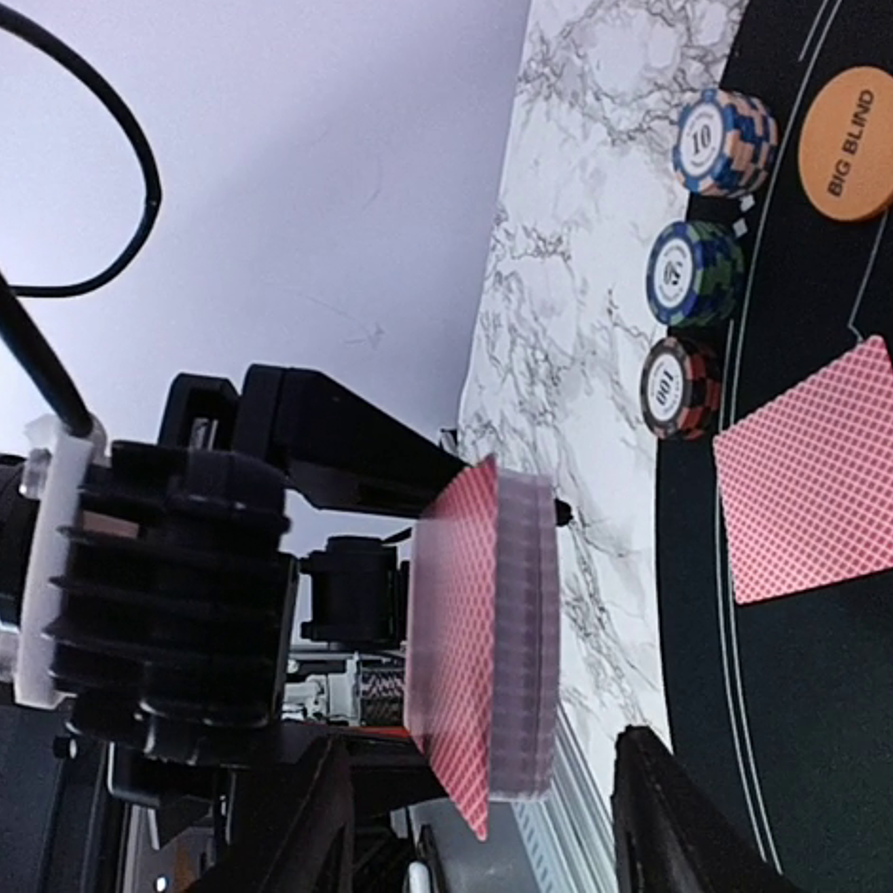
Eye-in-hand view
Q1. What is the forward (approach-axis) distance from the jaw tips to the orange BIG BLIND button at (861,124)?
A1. 4.6 inches

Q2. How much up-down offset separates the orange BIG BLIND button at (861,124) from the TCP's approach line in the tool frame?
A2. up: 4.0 inches

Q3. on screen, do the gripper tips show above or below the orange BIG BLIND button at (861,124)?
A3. below

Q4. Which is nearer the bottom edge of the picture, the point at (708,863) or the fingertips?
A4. the point at (708,863)

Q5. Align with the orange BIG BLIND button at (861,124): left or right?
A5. right

